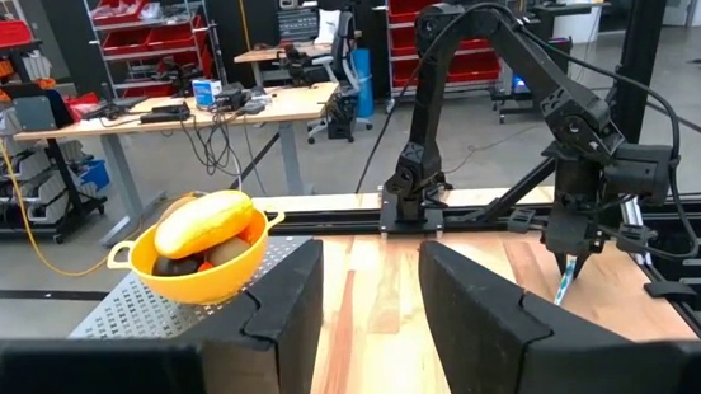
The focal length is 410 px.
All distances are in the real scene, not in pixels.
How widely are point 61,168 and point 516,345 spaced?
3.36 m

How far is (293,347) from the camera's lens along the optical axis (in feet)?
0.23

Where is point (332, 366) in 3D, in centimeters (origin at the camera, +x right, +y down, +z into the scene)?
(-2.5, 22.8, 55.5)

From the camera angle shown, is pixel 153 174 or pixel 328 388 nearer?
pixel 328 388

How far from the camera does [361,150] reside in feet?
12.22

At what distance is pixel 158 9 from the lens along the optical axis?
4.75 meters

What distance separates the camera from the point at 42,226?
8.782 feet

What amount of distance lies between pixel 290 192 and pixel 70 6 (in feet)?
14.08

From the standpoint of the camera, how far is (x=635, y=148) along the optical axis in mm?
535

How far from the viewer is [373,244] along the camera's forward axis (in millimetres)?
810

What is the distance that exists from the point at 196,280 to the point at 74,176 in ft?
10.35

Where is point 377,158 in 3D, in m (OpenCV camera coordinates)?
(0.227, -0.331, 3.508)

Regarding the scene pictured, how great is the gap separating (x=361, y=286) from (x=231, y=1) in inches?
196.34

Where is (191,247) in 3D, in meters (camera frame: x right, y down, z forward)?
(-0.163, 0.051, 0.415)

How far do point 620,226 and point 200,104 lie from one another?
7.370 feet

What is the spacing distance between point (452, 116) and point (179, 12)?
11.247 ft

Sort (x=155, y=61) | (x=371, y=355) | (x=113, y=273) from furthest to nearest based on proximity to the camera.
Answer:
(x=155, y=61)
(x=113, y=273)
(x=371, y=355)

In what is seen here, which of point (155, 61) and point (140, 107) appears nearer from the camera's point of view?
point (140, 107)

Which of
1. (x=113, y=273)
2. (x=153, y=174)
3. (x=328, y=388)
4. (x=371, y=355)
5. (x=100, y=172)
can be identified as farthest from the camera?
(x=153, y=174)

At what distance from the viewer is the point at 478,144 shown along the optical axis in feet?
11.71

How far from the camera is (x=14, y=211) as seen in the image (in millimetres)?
2726

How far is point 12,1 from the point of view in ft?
14.83
